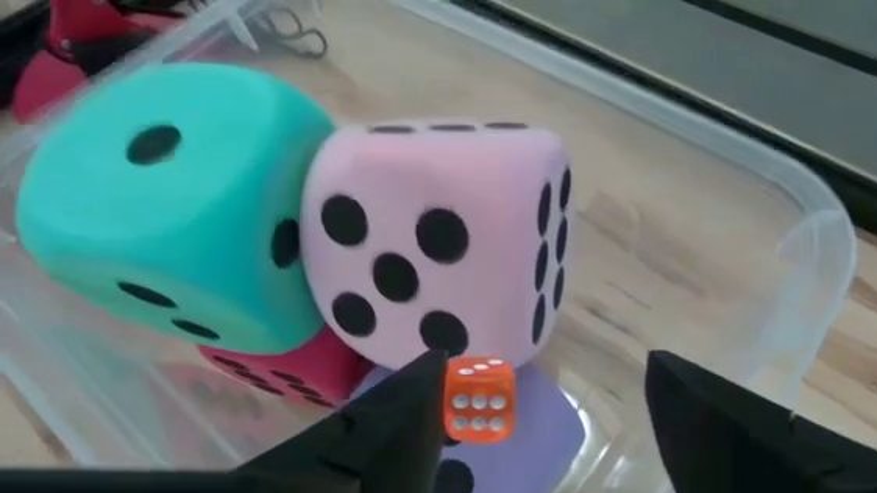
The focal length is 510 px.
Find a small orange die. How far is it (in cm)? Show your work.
Location: (479, 384)
Edge pixels: (478, 442), (481, 357)
Size in pixels = √((481 - 478)² + (442 - 357)²) = 85 px
True size ≈ 1.8 cm
Distance from the camera = focal length × true size / size in pixels = 510 × 1.8 / 85 = 10.8 cm
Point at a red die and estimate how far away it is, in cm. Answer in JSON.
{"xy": [314, 375], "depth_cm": 21.9}
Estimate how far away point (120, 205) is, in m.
0.143
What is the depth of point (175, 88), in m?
0.166
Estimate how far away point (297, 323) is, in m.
0.183
